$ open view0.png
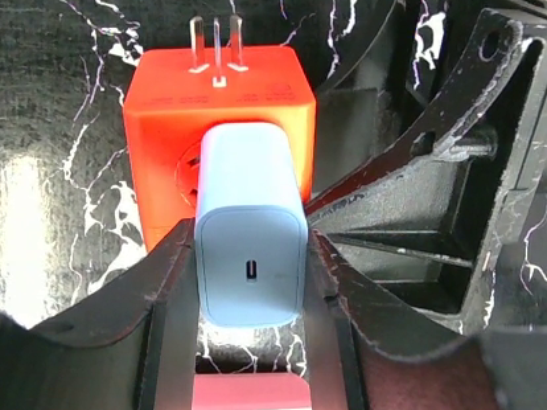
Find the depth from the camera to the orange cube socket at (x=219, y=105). 0.157 m
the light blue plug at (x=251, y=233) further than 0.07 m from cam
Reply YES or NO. YES
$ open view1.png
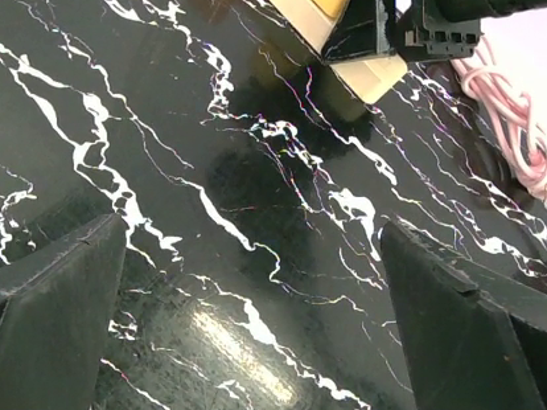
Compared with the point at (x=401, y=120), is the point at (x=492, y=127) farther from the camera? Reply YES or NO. YES
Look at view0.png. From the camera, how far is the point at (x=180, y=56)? 0.186 m
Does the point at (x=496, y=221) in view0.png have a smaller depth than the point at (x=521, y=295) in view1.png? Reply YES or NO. NO
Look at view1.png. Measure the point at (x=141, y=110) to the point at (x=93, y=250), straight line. 0.221 m
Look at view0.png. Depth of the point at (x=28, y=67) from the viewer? 0.225 m
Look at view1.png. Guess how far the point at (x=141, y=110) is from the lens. 0.324 m
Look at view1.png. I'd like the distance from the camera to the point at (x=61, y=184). 0.278 m
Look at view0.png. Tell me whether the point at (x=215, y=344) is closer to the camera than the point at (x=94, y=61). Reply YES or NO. NO
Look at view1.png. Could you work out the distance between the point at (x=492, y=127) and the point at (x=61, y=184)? 0.421 m
